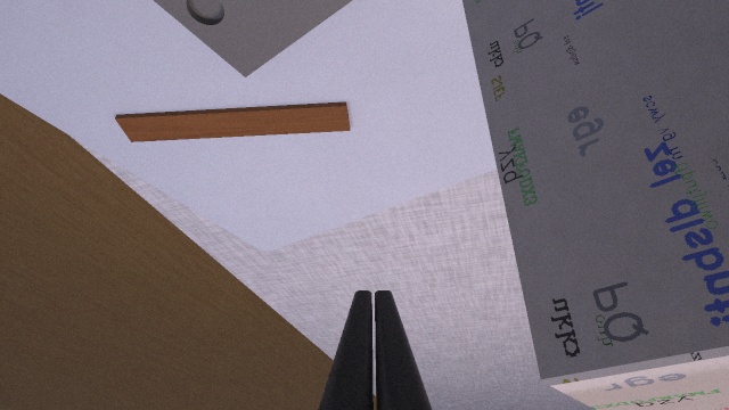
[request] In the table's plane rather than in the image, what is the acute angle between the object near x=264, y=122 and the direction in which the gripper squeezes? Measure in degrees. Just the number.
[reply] 3
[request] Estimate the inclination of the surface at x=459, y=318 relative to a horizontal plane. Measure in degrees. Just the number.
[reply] 0
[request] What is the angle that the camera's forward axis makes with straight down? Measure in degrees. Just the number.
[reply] 54
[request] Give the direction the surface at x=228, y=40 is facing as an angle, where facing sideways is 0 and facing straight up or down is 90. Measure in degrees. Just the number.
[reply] 90
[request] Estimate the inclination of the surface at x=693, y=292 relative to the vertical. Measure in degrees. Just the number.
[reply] 0
